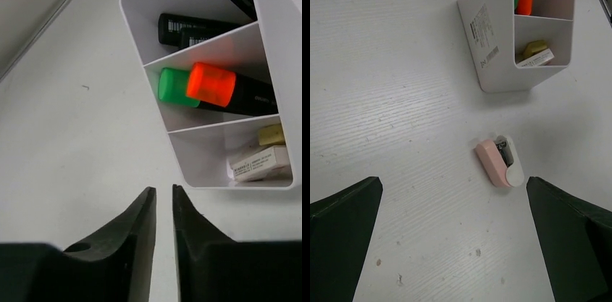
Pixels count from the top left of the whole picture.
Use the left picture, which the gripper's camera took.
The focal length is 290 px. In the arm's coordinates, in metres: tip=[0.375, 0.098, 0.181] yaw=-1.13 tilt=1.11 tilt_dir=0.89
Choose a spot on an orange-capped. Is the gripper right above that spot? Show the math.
Orange-capped: at (210, 84)
Spot straight below the gripper: (243, 185)
Error right in the image ~ -0.015 m
Error up in the image ~ 0.074 m
Image right, in the arm's axes = (cos(yaw), sin(yaw)) = (cos(-1.13), sin(-1.13)) = (0.427, -0.904)
Image up, in the arm's axes = (-sin(yaw), cos(yaw)) = (0.904, 0.427)
Move = error right * image right + error up * image up = -0.015 * (0.427, -0.904) + 0.074 * (0.904, 0.427) = (0.060, 0.045) m
Target = tip + move = (0.375, 0.098) + (0.060, 0.045) = (0.435, 0.143) m
Length of the move = sqrt(0.060**2 + 0.045**2) = 0.075 m
Lined up (within 0.02 m)? 0.075 >= 0.02, so no
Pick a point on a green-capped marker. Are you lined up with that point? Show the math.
Green-capped marker: at (175, 88)
Spot straight below the gripper: (243, 185)
Error right in the image ~ -0.037 m
Error up in the image ~ 0.074 m
Image right, in the arm's axes = (cos(yaw), sin(yaw)) = (cos(-1.13), sin(-1.13)) = (0.427, -0.904)
Image up, in the arm's axes = (-sin(yaw), cos(yaw)) = (0.904, 0.427)
Move = error right * image right + error up * image up = -0.037 * (0.427, -0.904) + 0.074 * (0.904, 0.427) = (0.051, 0.065) m
Target = tip + move = (0.375, 0.098) + (0.051, 0.065) = (0.426, 0.163) m
Length of the move = sqrt(0.051**2 + 0.065**2) = 0.083 m
Lined up (within 0.02 m)? 0.083 >= 0.02, so no
